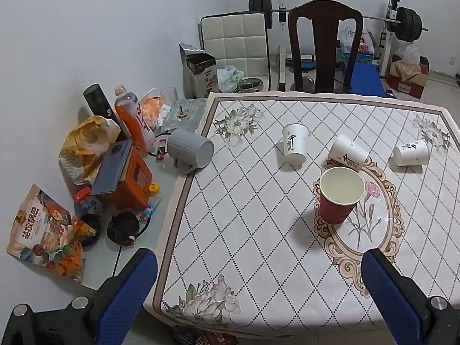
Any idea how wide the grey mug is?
About 12 cm across.

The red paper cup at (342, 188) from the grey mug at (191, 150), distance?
About 35 cm, straight-line.

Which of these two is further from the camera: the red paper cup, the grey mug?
The grey mug is the farther one.

